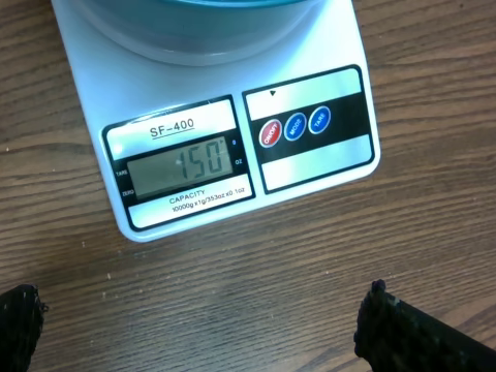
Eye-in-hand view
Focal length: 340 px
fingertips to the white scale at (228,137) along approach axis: 10 centimeters
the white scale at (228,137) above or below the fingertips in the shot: above
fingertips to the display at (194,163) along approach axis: 9 centimeters
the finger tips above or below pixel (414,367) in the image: above
